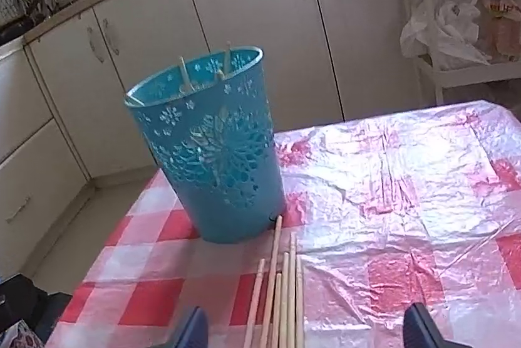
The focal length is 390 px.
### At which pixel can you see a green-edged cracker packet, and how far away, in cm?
can't see any green-edged cracker packet

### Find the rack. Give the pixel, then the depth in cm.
<486, 74>, 81 centimeters

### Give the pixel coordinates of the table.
<491, 249>

